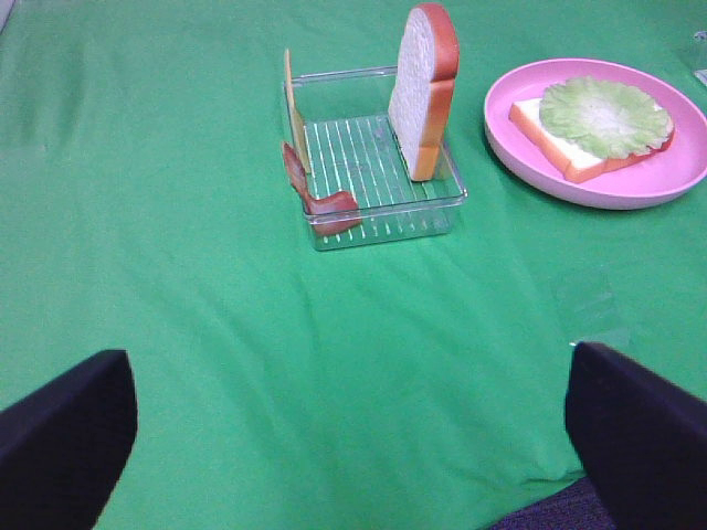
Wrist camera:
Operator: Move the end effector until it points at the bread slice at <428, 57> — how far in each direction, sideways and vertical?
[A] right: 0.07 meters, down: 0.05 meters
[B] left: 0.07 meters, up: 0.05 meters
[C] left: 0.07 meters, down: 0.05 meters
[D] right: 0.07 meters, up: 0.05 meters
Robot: D
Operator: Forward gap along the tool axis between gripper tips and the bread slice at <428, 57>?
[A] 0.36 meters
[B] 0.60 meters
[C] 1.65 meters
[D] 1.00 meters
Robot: A
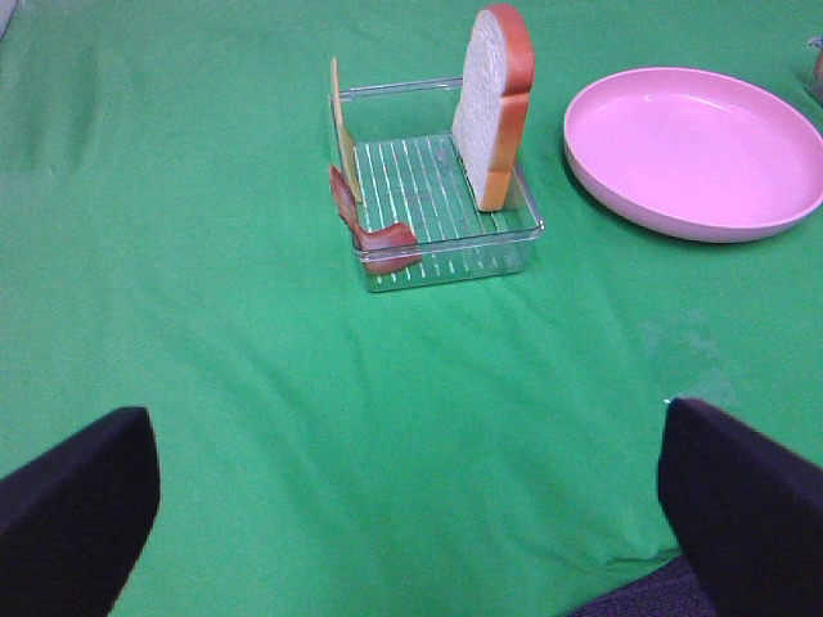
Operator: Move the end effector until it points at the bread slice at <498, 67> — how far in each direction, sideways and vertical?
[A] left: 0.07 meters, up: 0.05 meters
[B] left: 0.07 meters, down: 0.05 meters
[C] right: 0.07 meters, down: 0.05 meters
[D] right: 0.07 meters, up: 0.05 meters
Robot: D
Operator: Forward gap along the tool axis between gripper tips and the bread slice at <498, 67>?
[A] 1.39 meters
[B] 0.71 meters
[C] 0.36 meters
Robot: C
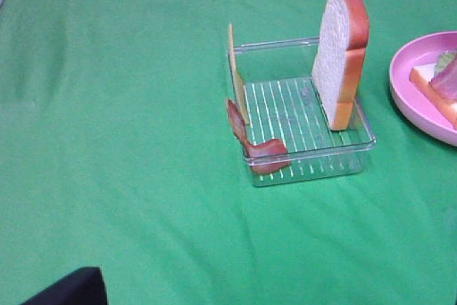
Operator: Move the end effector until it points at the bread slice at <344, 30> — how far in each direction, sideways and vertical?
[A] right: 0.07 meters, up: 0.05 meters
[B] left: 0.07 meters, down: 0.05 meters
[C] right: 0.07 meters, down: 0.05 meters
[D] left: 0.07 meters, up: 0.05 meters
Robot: A
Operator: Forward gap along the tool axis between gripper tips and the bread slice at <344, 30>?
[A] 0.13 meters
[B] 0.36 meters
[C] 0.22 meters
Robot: B
